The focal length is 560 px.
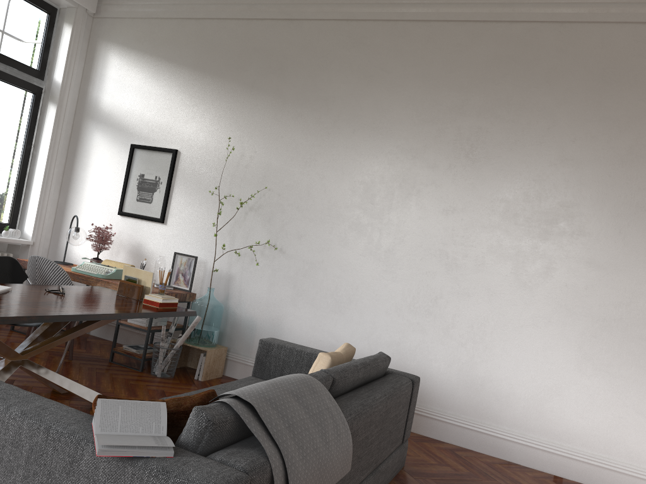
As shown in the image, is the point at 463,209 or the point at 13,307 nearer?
the point at 13,307

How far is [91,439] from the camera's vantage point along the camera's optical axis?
5.82 feet

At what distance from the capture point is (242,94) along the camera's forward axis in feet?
19.1

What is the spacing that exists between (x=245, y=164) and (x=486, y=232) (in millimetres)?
2494

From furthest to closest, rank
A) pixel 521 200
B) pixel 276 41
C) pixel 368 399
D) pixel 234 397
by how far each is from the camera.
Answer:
pixel 276 41, pixel 521 200, pixel 368 399, pixel 234 397

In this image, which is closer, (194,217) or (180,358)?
(180,358)

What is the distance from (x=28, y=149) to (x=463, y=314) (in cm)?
522

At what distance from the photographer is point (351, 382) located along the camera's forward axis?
121 inches

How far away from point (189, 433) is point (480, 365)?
11.1ft

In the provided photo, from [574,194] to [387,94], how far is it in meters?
1.88

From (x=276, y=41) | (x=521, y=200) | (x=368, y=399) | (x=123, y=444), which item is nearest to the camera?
(x=123, y=444)

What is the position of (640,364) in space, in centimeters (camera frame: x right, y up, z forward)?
(242, -84, 427)

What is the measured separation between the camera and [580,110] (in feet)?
15.0

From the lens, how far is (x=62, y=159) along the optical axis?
6.63m

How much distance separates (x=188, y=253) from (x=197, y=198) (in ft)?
1.93

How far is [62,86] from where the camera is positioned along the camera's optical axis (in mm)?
6470

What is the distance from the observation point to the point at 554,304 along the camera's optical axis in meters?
4.53

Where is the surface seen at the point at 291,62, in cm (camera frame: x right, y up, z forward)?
(-32, 193, 563)

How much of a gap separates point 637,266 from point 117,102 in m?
5.56

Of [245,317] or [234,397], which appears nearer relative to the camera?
[234,397]

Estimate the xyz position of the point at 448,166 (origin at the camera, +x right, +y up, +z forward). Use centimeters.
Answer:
(111, 78, 494)

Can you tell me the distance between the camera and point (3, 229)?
251 inches

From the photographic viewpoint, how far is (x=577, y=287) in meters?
4.48
